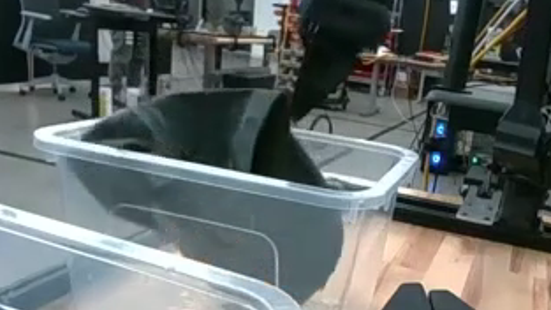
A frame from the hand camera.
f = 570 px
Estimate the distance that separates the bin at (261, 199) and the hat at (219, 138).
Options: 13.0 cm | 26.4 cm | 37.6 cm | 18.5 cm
13.0 cm
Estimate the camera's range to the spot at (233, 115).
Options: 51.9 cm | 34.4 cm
51.9 cm
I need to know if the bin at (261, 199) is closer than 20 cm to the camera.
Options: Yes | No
No
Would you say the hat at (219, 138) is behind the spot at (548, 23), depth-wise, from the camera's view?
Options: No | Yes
No
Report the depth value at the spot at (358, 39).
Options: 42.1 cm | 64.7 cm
42.1 cm
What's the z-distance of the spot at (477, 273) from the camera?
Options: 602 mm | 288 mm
602 mm
